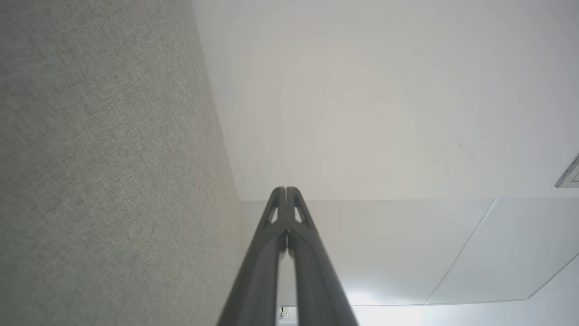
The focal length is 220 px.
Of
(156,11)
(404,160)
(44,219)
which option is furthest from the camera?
(404,160)

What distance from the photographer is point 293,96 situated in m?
0.49

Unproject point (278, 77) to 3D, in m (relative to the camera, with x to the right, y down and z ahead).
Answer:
(-0.021, -0.172, 0.474)

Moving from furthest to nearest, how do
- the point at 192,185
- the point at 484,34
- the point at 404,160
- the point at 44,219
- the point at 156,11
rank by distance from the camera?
the point at 404,160, the point at 484,34, the point at 192,185, the point at 156,11, the point at 44,219

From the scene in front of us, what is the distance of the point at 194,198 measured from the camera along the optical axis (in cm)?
29.0

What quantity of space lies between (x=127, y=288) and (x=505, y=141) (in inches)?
29.23

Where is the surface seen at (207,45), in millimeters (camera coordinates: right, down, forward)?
(-166, -234, 454)

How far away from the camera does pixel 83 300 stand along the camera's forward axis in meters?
0.14

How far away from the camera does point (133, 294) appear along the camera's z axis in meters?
0.18

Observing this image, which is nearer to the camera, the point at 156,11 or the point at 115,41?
the point at 115,41

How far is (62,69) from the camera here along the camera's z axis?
121 millimetres

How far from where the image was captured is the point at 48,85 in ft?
0.38

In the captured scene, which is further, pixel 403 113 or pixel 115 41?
pixel 403 113

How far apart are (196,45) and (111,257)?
0.29m

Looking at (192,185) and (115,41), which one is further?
(192,185)

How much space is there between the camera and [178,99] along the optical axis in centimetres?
26.0

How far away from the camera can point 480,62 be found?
0.42 m

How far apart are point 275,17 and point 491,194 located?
0.71 meters

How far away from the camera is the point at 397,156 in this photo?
1.824ft

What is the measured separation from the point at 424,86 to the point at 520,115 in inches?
9.57

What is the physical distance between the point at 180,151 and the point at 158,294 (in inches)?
5.82

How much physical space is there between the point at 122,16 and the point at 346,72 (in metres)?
0.39

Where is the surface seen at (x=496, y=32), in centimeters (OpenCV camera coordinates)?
(39.1, -23.7, 39.2)
